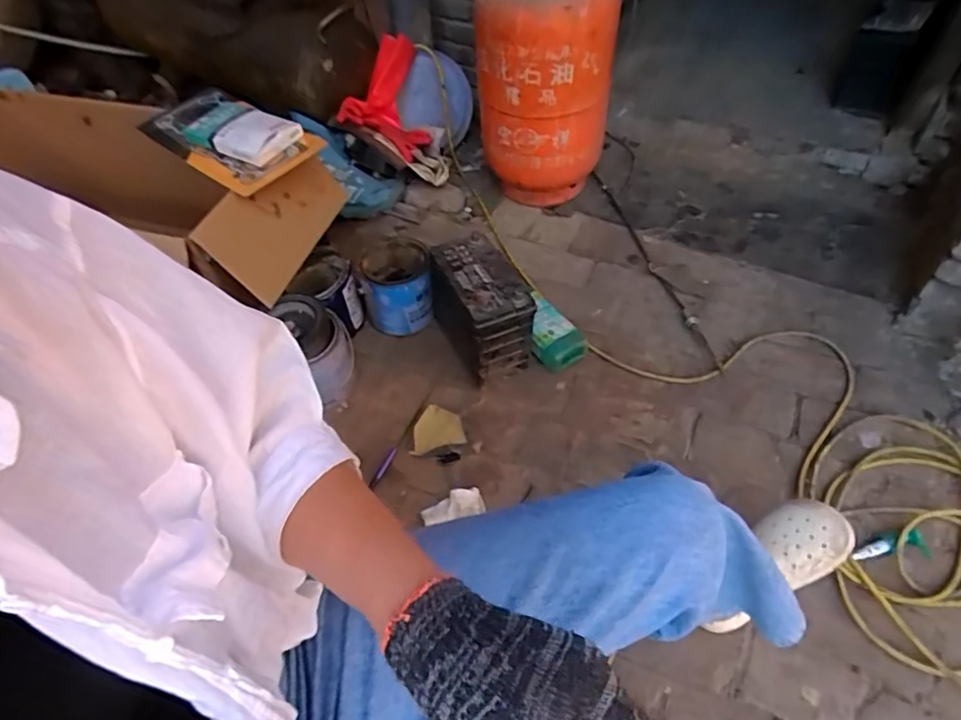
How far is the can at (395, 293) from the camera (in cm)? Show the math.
Endpoints: (395, 237), (395, 336)
Physical size ≈ 21.7 cm
Size in pixels = 336 - 237 = 99 px
Focal length ≈ 560 px
Distance from the camera = focal length × physical size / size in pixels = 560 × 21.7 / 99 = 122.7 cm
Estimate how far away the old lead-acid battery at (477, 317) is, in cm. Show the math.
Endpoints: (456, 239), (509, 367)
Physical size ≈ 28.0 cm
Size in pixels = √((509 - 456)² + (367 - 239)²) = 139 px
Distance from the camera = focal length × physical size / size in pixels = 560 × 28.0 / 139 = 112.8 cm
